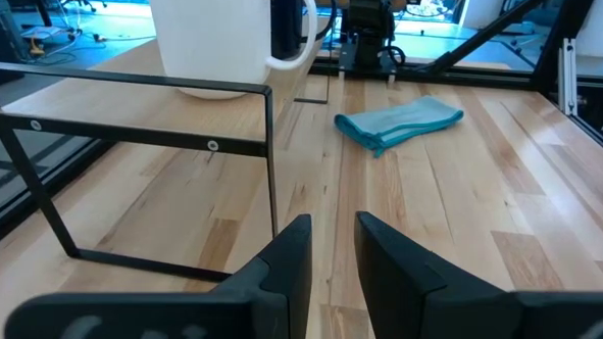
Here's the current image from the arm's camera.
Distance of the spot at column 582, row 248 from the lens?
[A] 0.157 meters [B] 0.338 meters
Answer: B
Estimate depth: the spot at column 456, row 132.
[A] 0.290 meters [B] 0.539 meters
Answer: B
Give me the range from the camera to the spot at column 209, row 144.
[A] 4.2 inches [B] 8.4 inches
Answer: B
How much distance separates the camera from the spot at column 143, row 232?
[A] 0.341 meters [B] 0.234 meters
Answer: A
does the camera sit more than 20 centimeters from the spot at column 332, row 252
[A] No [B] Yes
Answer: B
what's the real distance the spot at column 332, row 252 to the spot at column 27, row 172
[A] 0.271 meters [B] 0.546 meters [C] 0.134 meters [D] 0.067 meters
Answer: A
